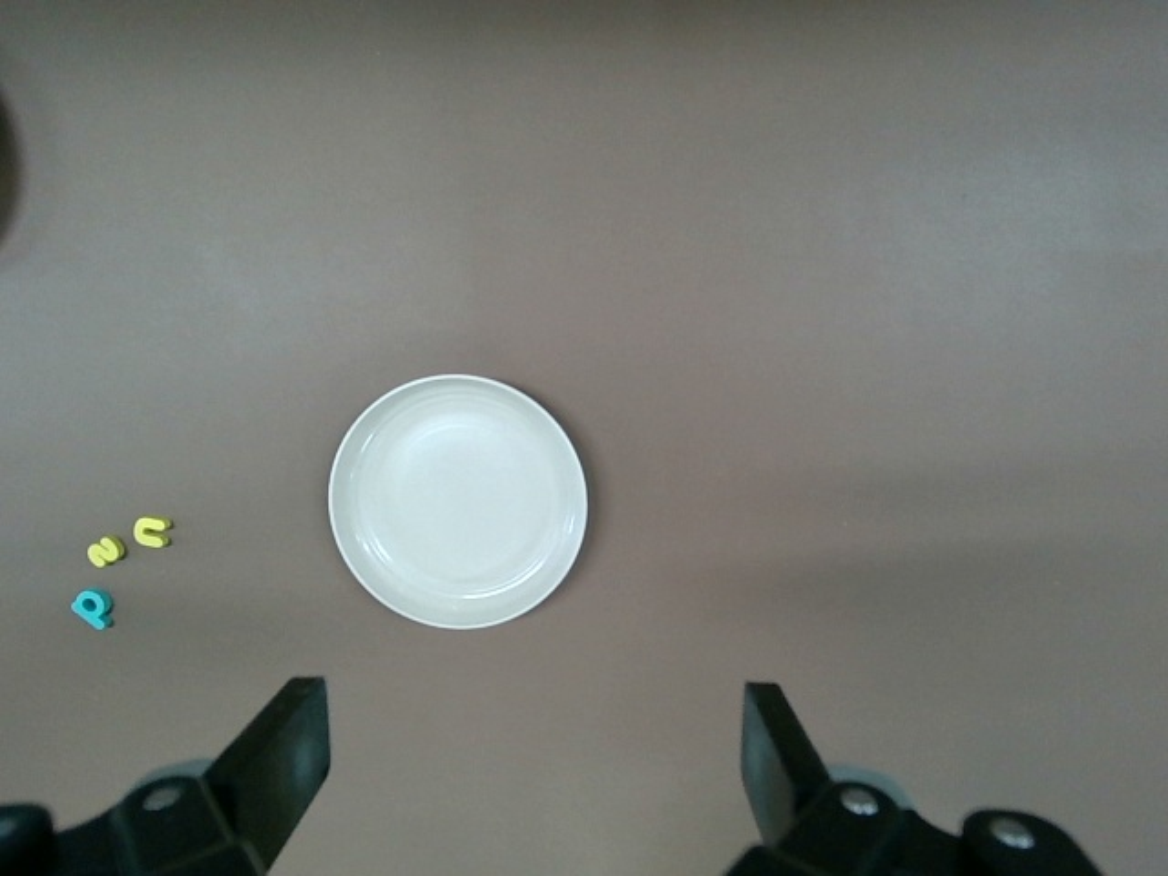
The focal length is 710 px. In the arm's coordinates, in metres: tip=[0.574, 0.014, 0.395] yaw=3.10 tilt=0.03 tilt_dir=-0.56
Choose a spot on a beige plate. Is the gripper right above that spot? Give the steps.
Beige plate: pixel (458, 502)
Where the gripper would land: (582, 470)
Offset right in the picture: about -0.099 m
Offset up in the picture: about -0.028 m
Picture right, in the arm's axes = (cos(yaw), sin(yaw)) = (cos(3.10), sin(3.10)) = (-0.999, 0.042)
Picture up, in the arm's axes = (-sin(yaw), cos(yaw)) = (-0.042, -0.999)
Move = offset right * picture right + offset up * picture up = -0.099 * (-0.999, 0.042) + (-0.028) * (-0.042, -0.999) = (0.100, 0.024) m
Goal = tip + move = (0.574, 0.014) + (0.100, 0.024) = (0.674, 0.038) m
Distance to move = sqrt(0.100^2 + 0.024^2) = 0.103 m
Lined up (within 0.02 m)? 0.103 >= 0.02, so no
